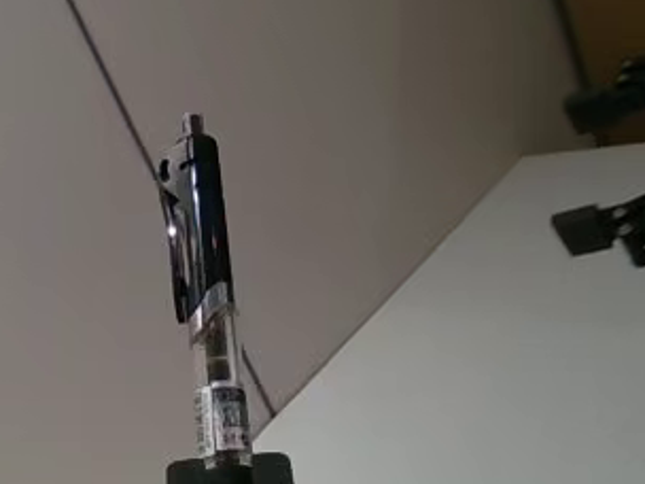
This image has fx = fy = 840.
The segment joining the surface at x=71, y=83 and the surface at x=251, y=283 has a length of 0.219 metres.
The scene depth at the surface at x=71, y=83 is 0.549 metres.
The surface at x=283, y=243 and the surface at x=518, y=347 sit about 0.200 metres from each other.
